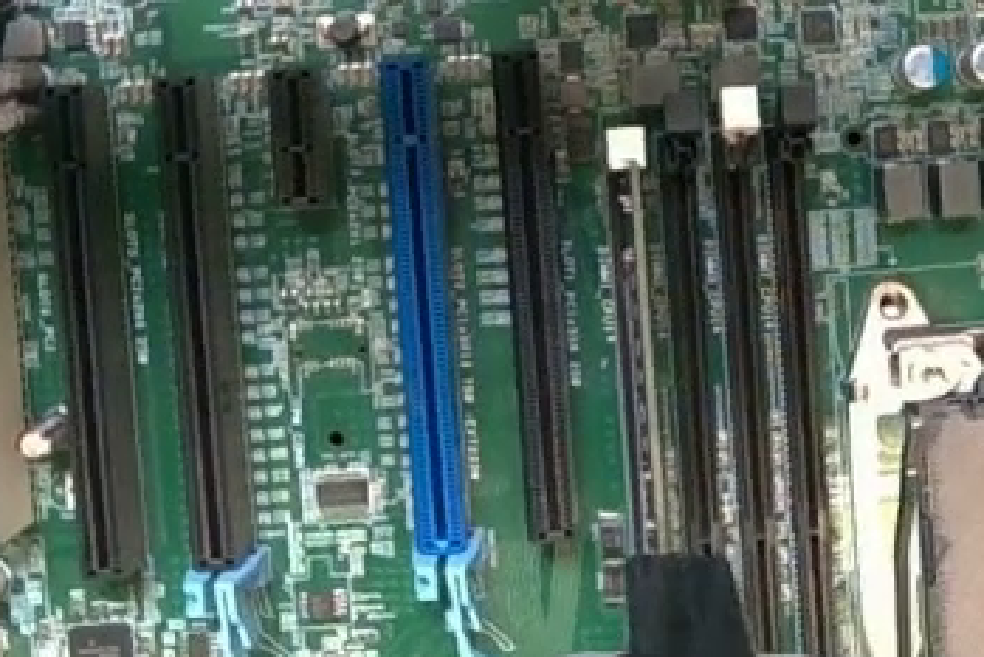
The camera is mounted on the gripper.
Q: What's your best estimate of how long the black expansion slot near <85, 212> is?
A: 8.9 cm.
